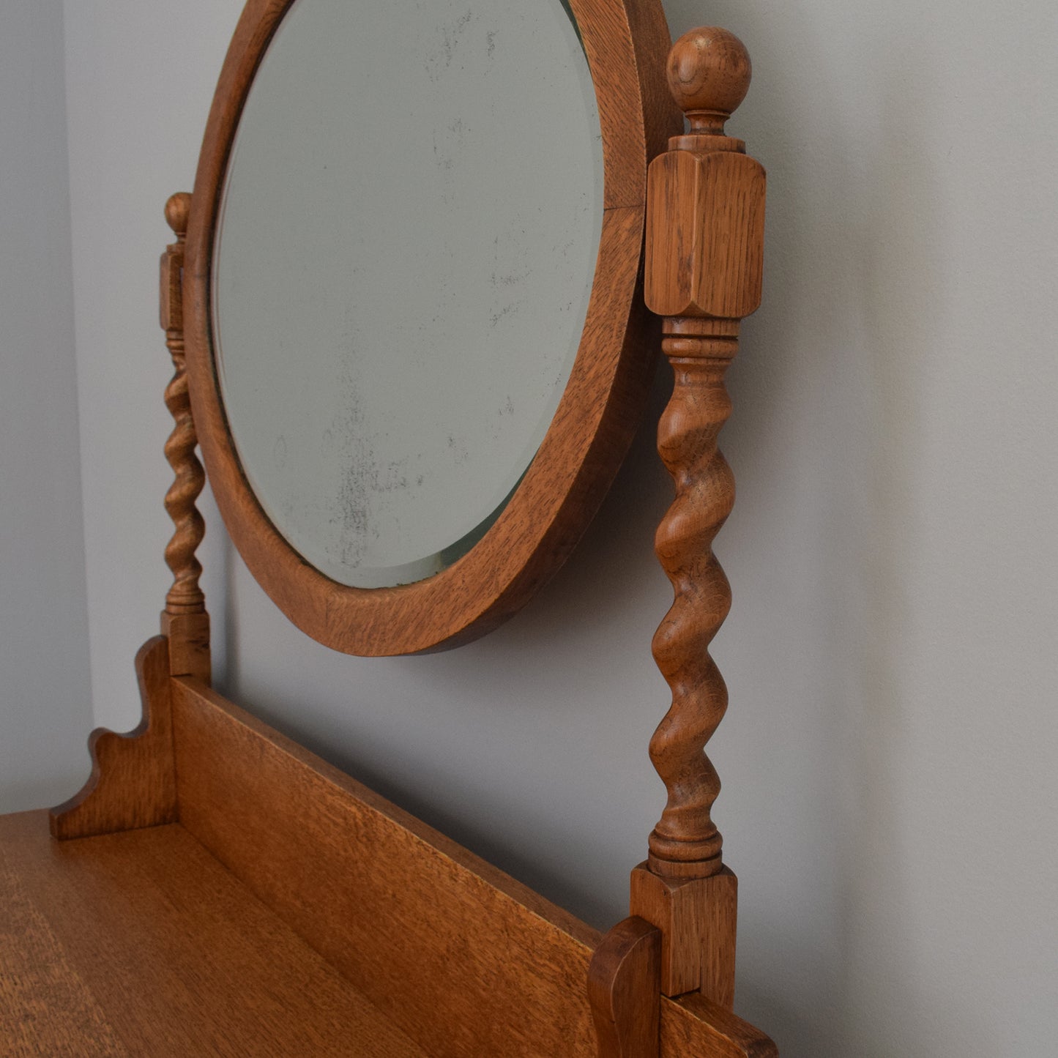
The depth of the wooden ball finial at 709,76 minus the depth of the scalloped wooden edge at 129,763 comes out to -84.7 cm.
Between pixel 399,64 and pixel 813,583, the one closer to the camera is pixel 813,583.
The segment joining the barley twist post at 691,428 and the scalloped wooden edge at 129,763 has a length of 99.3 cm.
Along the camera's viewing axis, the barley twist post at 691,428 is 88.5 cm out.
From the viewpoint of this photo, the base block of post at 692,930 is 91.4 cm away.
